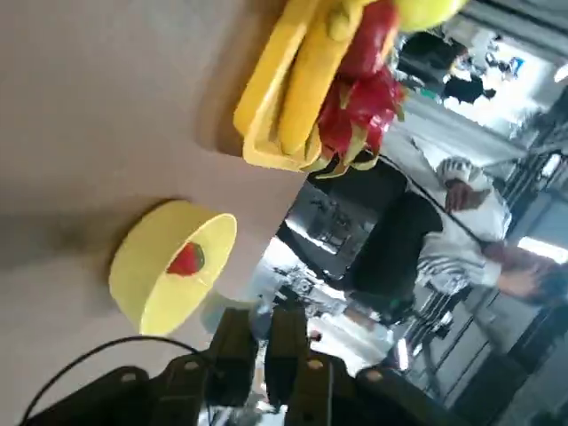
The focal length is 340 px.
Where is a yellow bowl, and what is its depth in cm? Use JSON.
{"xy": [176, 222], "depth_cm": 24.9}
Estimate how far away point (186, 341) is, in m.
0.535
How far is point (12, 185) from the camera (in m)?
0.157
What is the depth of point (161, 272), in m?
0.226
